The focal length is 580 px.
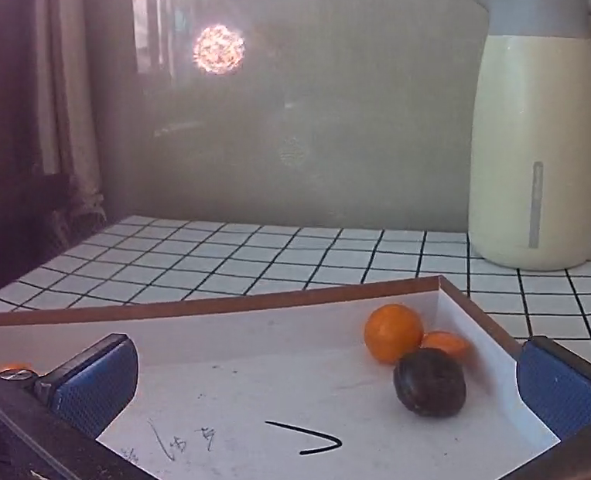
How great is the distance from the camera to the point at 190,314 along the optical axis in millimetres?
377

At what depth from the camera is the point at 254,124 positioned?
0.69 meters

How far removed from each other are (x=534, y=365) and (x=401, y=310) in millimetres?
244

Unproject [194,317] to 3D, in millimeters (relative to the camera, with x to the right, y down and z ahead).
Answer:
(-67, 51, 378)

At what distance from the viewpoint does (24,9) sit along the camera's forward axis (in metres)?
0.65

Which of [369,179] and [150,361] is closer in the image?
[150,361]

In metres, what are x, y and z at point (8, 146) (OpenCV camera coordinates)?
(-0.364, -0.112, 0.662)

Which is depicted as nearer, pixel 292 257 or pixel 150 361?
pixel 150 361

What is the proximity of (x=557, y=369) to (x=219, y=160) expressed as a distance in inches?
25.14

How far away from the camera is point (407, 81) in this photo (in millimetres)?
626

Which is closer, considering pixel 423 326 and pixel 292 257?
pixel 423 326

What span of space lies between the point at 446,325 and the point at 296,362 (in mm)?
106

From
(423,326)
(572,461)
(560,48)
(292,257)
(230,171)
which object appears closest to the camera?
(572,461)

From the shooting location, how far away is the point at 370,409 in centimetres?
32.9

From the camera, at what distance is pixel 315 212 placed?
0.70 m

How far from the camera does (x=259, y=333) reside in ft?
1.27

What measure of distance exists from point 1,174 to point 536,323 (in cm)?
61.7

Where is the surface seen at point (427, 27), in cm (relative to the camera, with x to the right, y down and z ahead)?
(14.5, -23.6, 60.1)

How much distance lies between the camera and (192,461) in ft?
0.95

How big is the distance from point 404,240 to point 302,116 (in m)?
0.19

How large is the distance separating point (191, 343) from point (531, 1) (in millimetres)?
397

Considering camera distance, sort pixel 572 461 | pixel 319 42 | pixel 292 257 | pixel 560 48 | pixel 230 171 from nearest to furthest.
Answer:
pixel 572 461
pixel 560 48
pixel 292 257
pixel 319 42
pixel 230 171

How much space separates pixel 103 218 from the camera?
30.50 inches
